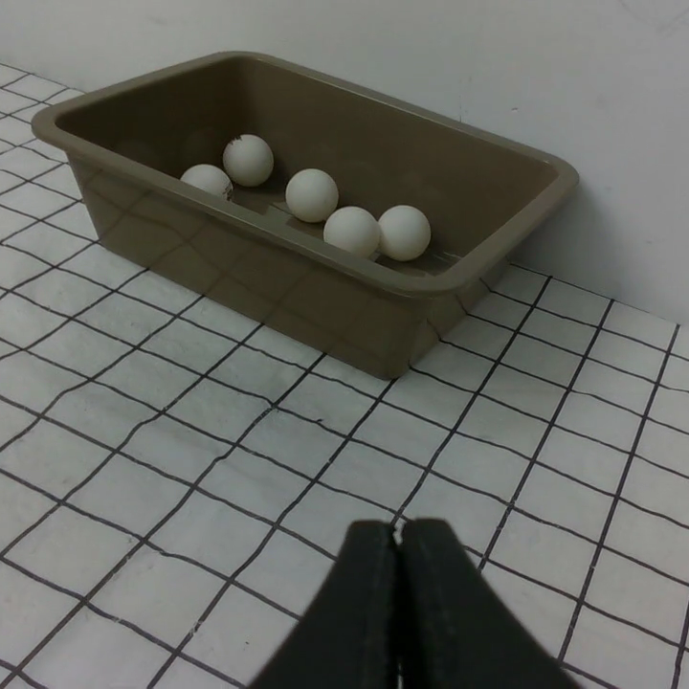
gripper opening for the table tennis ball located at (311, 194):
4.0 cm
